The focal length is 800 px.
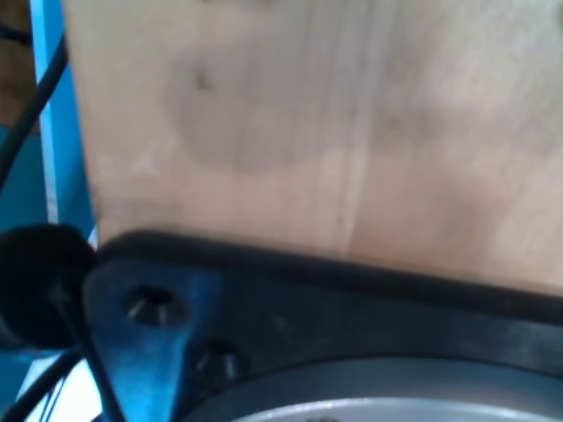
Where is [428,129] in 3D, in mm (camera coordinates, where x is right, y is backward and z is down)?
(21, -116, -12)

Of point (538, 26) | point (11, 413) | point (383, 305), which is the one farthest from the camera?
point (11, 413)

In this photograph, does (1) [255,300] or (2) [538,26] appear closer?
(2) [538,26]

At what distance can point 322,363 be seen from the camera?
5.39 inches

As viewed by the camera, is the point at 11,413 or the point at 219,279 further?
the point at 11,413

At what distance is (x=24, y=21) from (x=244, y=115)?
118.3cm

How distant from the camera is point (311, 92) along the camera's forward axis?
0.378 ft

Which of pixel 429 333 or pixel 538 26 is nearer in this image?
pixel 538 26

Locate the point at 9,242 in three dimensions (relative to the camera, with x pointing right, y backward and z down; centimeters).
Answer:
(-5.1, -15.3, 0.6)

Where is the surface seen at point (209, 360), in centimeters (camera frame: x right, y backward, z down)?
(-1.4, -15.4, 2.9)

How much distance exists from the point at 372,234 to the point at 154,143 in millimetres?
38

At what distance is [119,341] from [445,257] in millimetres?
65

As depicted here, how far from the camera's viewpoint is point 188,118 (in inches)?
4.80

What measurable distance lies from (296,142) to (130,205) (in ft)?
0.108

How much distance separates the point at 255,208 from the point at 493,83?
4.4 centimetres

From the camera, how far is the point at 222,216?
0.442 feet

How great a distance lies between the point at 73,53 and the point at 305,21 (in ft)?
0.113

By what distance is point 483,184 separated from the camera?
122 millimetres

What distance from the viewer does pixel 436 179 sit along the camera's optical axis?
0.122m

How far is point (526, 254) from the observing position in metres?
0.130

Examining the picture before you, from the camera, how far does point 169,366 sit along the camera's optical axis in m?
0.158

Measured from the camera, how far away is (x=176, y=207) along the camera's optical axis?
135 millimetres

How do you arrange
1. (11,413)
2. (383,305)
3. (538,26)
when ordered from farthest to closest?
(11,413) > (383,305) > (538,26)
